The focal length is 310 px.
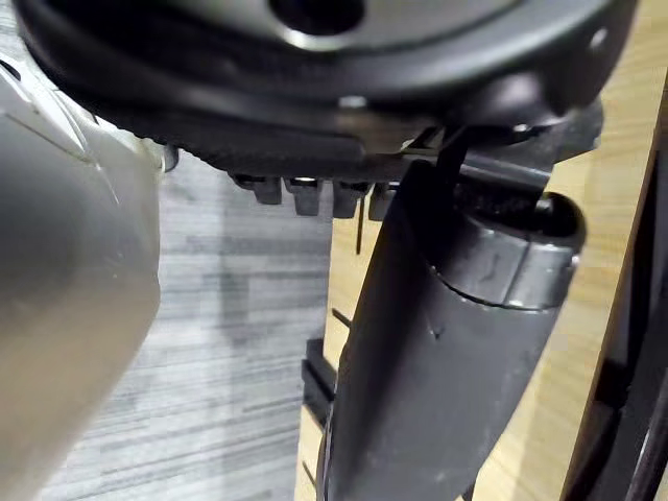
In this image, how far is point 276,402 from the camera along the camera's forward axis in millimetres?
843

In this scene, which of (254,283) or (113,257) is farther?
(254,283)

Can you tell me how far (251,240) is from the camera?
733mm

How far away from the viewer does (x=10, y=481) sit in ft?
0.39

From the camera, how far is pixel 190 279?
70.7 centimetres

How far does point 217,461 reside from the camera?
825 mm

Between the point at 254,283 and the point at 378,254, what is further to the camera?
the point at 254,283

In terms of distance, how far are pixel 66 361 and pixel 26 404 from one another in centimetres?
2.1

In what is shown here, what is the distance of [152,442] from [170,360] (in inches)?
8.58

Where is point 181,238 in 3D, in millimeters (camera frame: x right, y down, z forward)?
(-359, -62, 678)

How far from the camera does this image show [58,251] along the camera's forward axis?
0.13 meters

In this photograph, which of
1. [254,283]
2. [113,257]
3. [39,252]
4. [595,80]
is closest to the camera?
[595,80]

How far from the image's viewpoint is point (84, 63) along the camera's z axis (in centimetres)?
4.1

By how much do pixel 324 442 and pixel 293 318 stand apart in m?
0.74

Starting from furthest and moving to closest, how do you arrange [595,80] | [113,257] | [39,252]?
1. [113,257]
2. [39,252]
3. [595,80]

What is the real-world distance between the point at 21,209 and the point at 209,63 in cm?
13.3

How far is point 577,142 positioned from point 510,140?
1.2 centimetres

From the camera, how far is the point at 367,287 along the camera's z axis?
6.4 cm

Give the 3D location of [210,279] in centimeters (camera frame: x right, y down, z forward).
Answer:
(-31.6, 2.9, 72.2)

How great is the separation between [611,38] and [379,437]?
72 millimetres

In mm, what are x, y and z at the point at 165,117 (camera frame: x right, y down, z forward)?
(-28, -23, 48)

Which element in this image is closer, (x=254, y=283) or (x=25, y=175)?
(x=25, y=175)

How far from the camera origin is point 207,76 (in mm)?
41
